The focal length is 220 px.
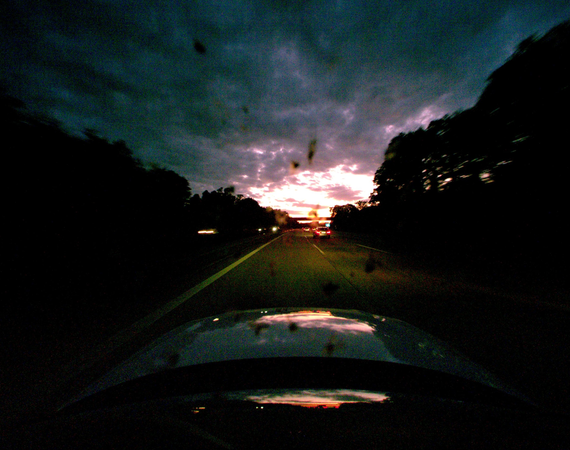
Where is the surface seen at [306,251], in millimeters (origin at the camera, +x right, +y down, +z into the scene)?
(1252, 1549, 12812)

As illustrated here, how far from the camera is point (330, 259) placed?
385 inches

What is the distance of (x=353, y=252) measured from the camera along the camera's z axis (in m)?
12.3

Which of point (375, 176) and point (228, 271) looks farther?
point (375, 176)

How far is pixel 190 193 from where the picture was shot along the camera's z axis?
61.2 metres

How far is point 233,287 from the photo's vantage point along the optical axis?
17.7 feet

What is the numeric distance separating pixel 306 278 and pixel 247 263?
359 centimetres

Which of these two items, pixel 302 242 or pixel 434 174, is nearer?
pixel 302 242

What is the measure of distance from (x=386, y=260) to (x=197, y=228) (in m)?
65.9

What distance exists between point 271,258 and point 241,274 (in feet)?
10.5

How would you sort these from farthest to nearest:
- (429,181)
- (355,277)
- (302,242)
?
1. (429,181)
2. (302,242)
3. (355,277)

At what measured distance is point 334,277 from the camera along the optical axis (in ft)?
20.6

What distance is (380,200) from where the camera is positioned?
2717 inches

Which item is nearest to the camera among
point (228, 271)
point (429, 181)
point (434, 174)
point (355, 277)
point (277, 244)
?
point (355, 277)

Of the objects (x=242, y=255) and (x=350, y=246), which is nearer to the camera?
(x=242, y=255)

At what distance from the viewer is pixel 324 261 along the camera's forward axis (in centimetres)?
923

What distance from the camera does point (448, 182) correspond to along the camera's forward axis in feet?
160

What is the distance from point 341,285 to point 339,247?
9.78m

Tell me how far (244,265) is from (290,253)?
12.8ft

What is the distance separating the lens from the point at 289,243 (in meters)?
19.3

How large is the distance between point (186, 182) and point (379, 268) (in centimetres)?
6266

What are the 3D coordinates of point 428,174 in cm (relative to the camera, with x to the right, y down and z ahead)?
(3326, -1154, 4969)

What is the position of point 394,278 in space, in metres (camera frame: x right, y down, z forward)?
(3.11, 1.49, 6.10)
